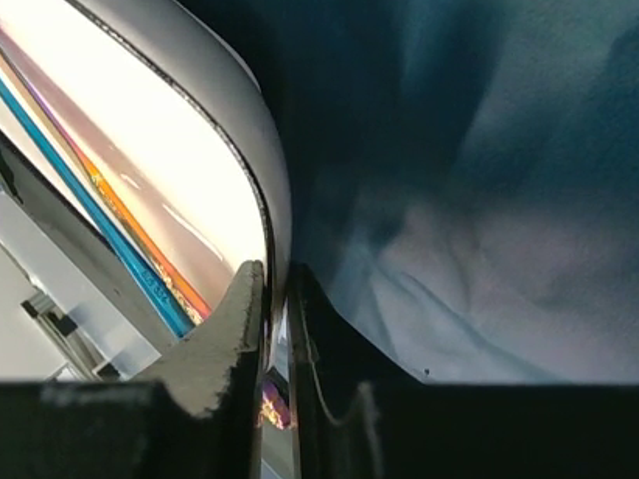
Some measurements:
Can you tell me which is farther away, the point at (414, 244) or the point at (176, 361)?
The point at (414, 244)
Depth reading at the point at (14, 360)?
217.1 centimeters
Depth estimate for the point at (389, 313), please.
17.8 centimeters
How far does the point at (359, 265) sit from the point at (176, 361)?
9.1 centimeters
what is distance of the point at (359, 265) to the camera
17.1 centimeters
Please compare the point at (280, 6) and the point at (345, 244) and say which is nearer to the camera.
The point at (280, 6)
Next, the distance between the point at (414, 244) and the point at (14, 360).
235.8 centimeters
